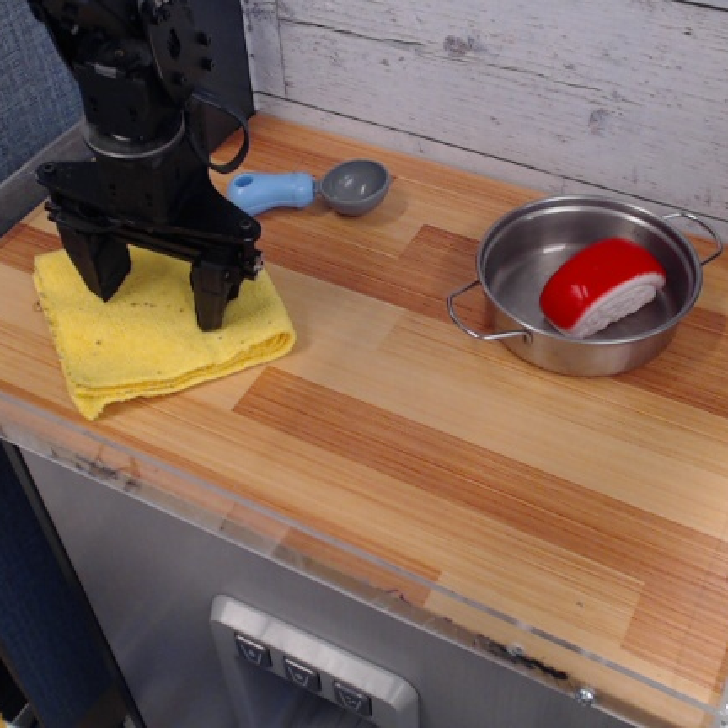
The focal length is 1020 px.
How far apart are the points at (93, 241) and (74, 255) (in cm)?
1.2
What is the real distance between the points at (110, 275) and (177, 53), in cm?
14.6
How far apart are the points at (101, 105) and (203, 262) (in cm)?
8.3
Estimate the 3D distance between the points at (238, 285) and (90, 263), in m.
0.068
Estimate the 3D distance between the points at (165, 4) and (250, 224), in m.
0.111
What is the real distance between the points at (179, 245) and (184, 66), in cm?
9.2
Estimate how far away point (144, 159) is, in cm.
39.8
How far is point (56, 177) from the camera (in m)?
0.448
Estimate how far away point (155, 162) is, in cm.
40.7
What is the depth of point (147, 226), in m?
0.437
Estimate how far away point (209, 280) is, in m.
0.449
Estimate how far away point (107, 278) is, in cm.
49.0
